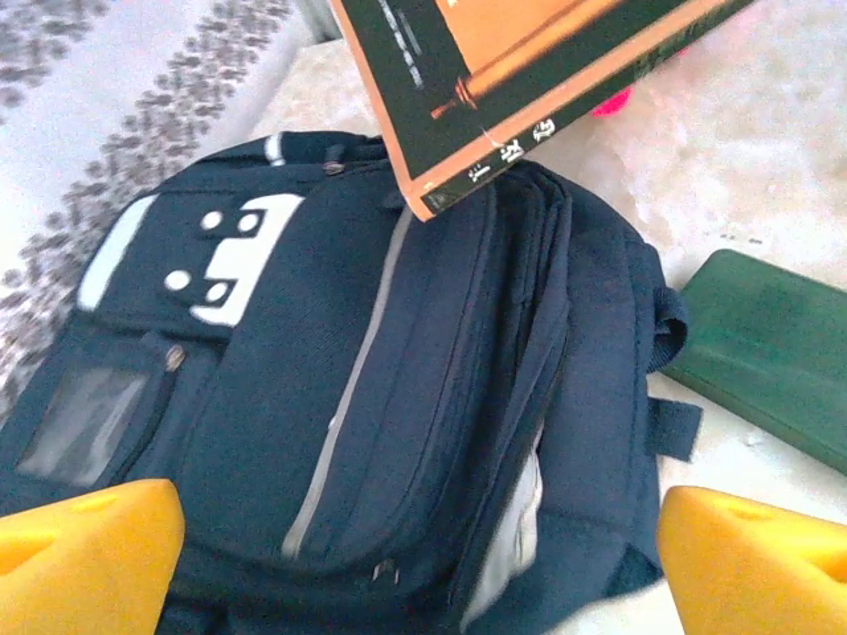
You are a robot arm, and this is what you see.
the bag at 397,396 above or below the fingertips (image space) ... above
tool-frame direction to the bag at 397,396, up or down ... down
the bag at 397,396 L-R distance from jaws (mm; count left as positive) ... 10
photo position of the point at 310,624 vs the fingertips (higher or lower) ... lower
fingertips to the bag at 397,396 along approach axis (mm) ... 129
